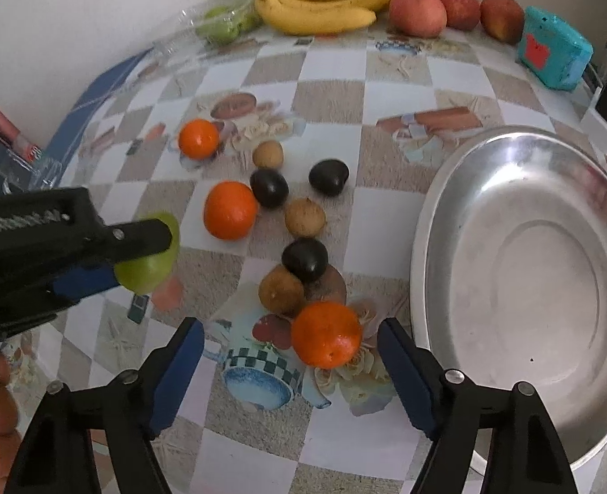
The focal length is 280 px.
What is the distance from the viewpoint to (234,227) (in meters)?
0.167

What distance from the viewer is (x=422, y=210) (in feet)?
0.448

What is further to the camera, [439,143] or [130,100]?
[130,100]

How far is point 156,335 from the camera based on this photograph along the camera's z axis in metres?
0.177

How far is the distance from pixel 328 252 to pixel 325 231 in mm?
14

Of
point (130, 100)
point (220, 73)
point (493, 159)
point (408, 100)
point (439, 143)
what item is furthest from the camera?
point (130, 100)

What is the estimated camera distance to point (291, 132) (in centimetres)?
21.8

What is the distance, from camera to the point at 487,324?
0.441 feet

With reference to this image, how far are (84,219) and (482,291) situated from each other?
197 mm

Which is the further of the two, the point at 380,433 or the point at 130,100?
the point at 130,100

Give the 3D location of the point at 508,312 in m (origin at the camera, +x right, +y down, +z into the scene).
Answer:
(0.129, 0.040, 0.134)

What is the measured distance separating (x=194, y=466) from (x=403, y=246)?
0.680ft

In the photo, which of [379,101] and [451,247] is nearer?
[451,247]

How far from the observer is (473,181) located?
152 millimetres

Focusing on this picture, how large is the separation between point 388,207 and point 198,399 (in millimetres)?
181

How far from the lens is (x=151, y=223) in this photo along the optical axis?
12.4cm

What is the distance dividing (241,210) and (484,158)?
16.4 cm

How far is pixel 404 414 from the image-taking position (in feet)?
0.421

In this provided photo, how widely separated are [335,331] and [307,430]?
6.9 cm

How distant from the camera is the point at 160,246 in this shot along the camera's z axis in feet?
0.412

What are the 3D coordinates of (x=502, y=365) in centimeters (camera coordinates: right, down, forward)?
(12.2, 7.0, 12.3)

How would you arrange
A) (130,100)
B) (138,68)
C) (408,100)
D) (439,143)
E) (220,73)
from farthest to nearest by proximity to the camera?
1. (138,68)
2. (130,100)
3. (220,73)
4. (408,100)
5. (439,143)

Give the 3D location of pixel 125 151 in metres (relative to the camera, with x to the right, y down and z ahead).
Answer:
(-0.219, -0.120, 0.274)
